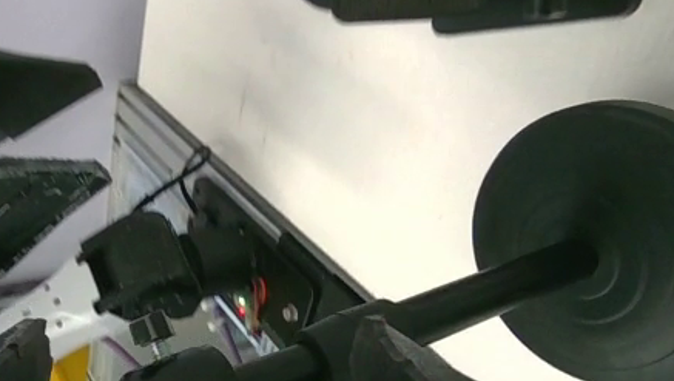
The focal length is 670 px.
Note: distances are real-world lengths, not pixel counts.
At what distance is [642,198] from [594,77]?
0.118 metres

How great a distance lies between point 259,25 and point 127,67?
276mm

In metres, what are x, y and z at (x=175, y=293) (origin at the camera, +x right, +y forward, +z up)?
(-0.135, 0.536, -0.085)

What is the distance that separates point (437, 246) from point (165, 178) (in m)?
0.372

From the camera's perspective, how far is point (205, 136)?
0.652 meters

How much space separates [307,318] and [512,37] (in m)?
0.272

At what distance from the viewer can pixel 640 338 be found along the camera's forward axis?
0.870ft

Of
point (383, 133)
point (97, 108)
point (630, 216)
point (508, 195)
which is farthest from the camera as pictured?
point (97, 108)

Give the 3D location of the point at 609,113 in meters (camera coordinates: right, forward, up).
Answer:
(0.096, 0.266, 0.027)

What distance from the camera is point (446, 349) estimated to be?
1.477 feet

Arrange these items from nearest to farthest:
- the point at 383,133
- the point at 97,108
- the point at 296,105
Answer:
1. the point at 383,133
2. the point at 296,105
3. the point at 97,108

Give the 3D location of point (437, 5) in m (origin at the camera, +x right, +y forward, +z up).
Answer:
(0.041, 0.312, 0.080)

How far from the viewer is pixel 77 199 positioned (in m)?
0.294

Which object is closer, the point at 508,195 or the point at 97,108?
the point at 508,195

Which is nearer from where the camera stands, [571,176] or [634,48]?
[571,176]

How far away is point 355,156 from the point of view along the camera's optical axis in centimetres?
49.4

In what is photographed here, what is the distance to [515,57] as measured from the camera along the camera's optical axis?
0.391 m

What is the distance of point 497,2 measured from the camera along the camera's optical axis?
1.028ft

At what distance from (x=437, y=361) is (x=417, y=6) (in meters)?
0.223

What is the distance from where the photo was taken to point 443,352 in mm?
451

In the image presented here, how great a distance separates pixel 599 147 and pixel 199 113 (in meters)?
0.456

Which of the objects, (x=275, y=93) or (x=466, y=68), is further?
(x=275, y=93)

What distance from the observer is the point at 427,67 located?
435 mm
